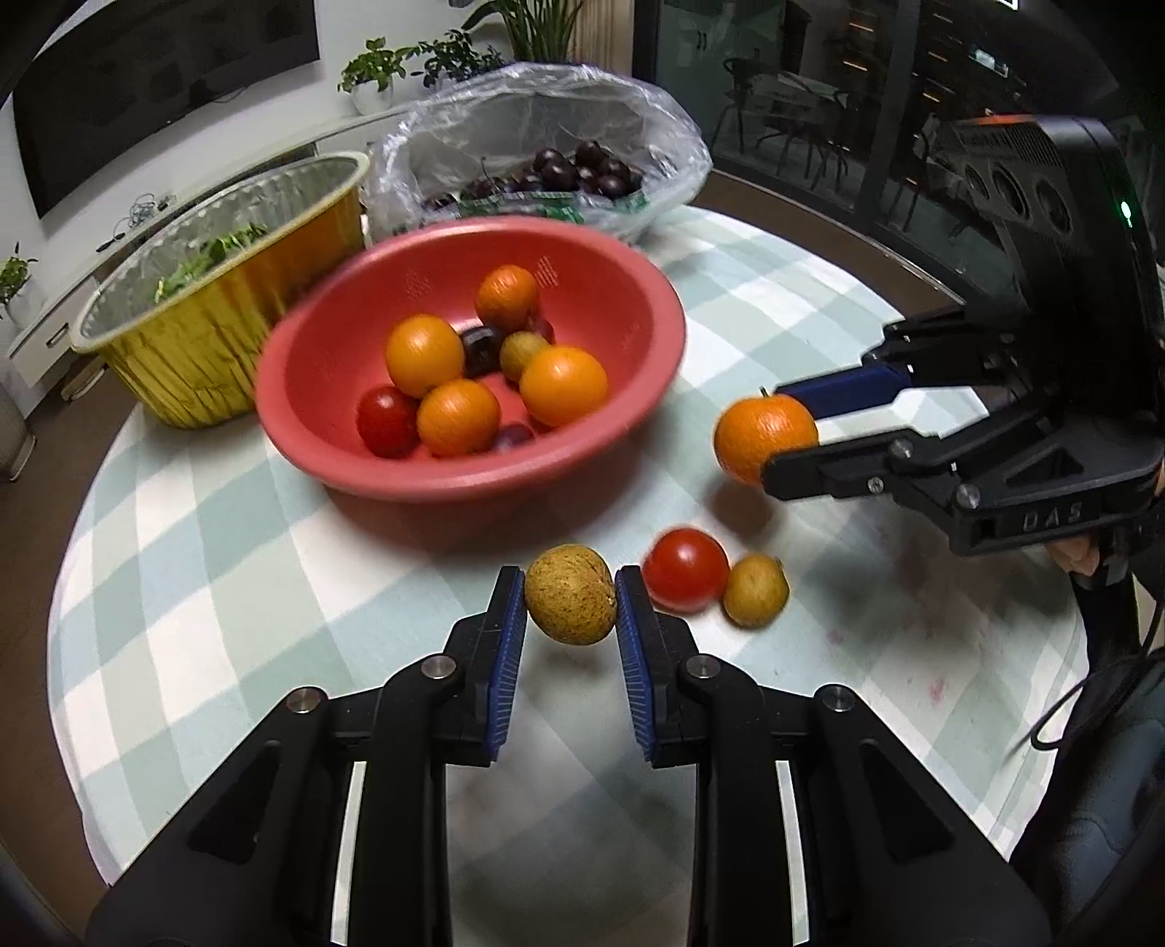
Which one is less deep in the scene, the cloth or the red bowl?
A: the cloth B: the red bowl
A
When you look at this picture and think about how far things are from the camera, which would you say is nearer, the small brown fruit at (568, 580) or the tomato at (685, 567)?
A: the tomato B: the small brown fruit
B
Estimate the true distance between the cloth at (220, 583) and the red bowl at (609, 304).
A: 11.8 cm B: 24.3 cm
B
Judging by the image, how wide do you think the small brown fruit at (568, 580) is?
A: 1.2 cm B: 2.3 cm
B
